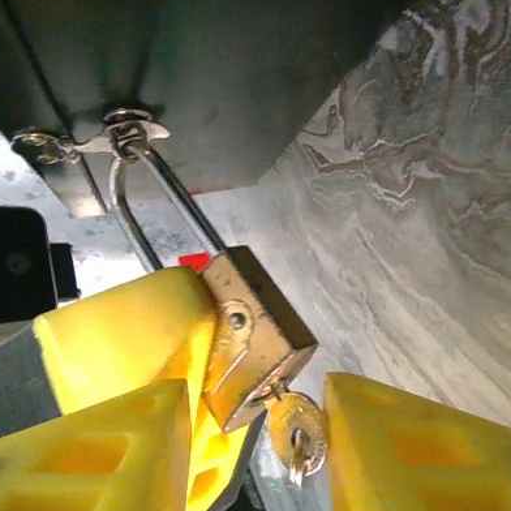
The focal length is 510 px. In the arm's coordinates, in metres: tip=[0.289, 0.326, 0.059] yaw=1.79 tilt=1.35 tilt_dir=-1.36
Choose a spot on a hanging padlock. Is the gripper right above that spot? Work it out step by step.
Hanging padlock: pixel (252, 333)
Where the gripper would land: (267, 400)
Gap right in the picture ≈ -0.007 m
Gap up in the picture ≈ 0.010 m
Picture right, in the arm's axes = (cos(yaw), sin(yaw)) = (cos(1.79), sin(1.79)) = (-0.217, 0.976)
Picture up, in the arm's axes = (-sin(yaw), cos(yaw)) = (-0.976, -0.217)
Move = gap right * picture right + gap up * picture up = -0.007 * (-0.217, 0.976) + 0.010 * (-0.976, -0.217) = (-0.008, -0.009) m
Target = tip + move = (0.289, 0.326) + (-0.008, -0.009) = (0.281, 0.317) m
Length of the move = sqrt((-0.008)^2 + (-0.009)^2) = 0.012 m
Lined up (within 0.02 m)? 0.012 < 0.02, so yes
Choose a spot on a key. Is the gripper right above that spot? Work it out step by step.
Key: pixel (296, 438)
Where the gripper would land: (267, 400)
Gap right in the picture ≈ 0.002 m
Gap up in the picture ≈ -0.010 m
Picture right, in the arm's axes = (cos(yaw), sin(yaw)) = (cos(1.79), sin(1.79)) = (-0.217, 0.976)
Picture up, in the arm's axes = (-sin(yaw), cos(yaw)) = (-0.976, -0.217)
Move = gap right * picture right + gap up * picture up = 0.002 * (-0.217, 0.976) + (-0.010) * (-0.976, -0.217) = (0.009, 0.004) m
Target = tip + move = (0.289, 0.326) + (0.009, 0.004) = (0.298, 0.330) m
Length of the move = sqrt(0.009^2 + 0.004^2) = 0.010 m
Lined up (within 0.02 m)? 0.010 < 0.02, so yes
